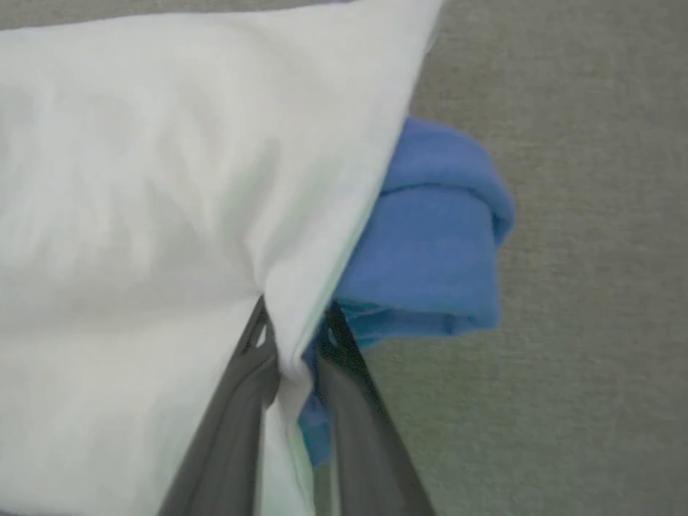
Query: What's the depth to the spot at pixel (470, 398)? Answer in a sentence.
Result: The camera is 12.2 cm from the spot at pixel (470, 398).
Query: Taking 30 cm as the threshold, is the spot at pixel (71, 348) beyond it from the camera? Answer yes or no.
Result: no
Query: What's the camera's distance to the spot at pixel (670, 276)? Answer in a sentence.
Result: The depth is 12.4 cm.
Query: Which is nearer to us in this shot, the spot at pixel (489, 339) or the spot at pixel (397, 461)? Answer in a sentence.
Result: The nearer one is the spot at pixel (397, 461).
Query: How far back from the lens is the spot at pixel (458, 94)? Tell me briefly.
Result: Close to 13.7 cm.
Query: Work out how far the spot at pixel (410, 376) is from the camera's viewpoint. Tell me briefly.
Result: Maybe 12.4 cm.
